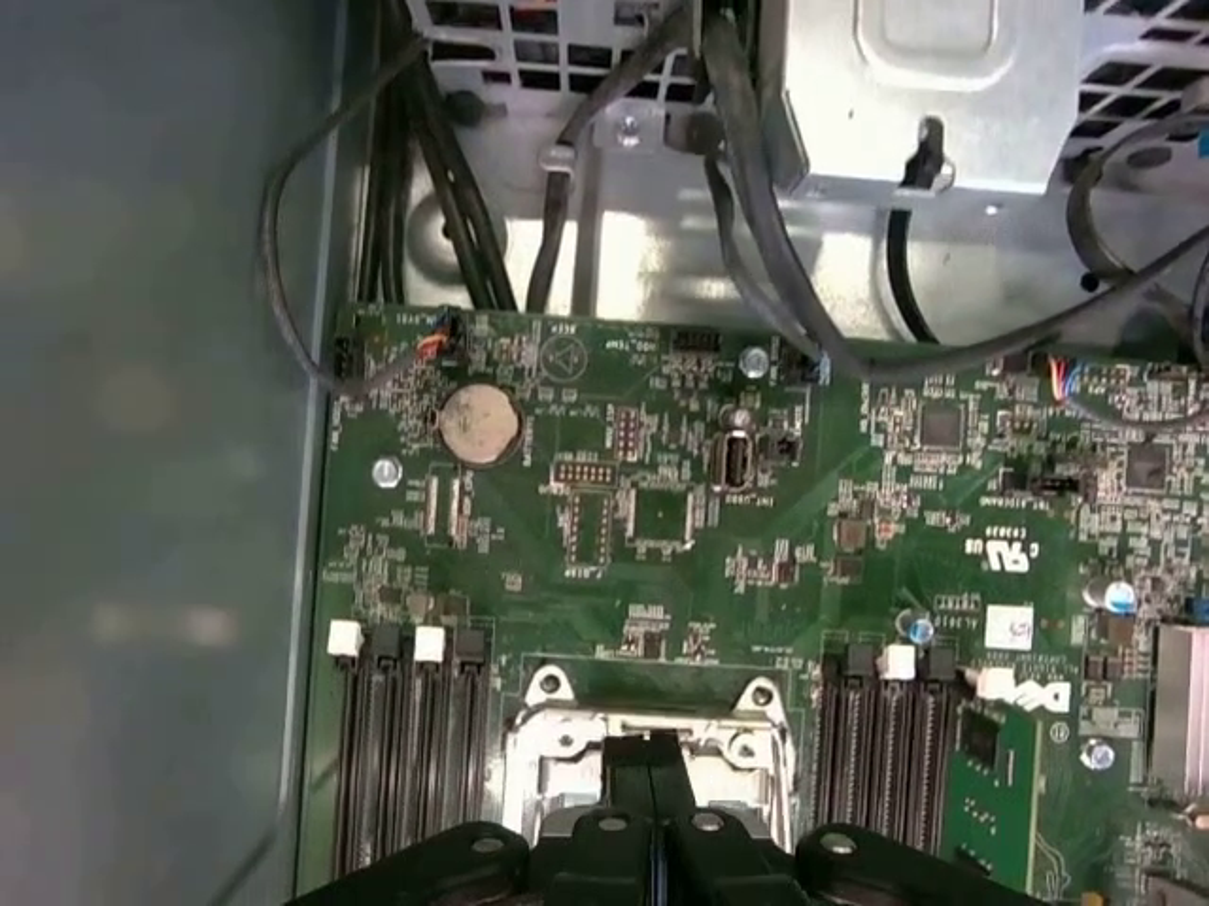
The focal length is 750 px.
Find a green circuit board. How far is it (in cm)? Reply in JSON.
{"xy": [656, 518], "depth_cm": 19.8}
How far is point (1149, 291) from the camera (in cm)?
19.8
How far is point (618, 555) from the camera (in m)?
0.197
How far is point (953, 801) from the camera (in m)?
0.190
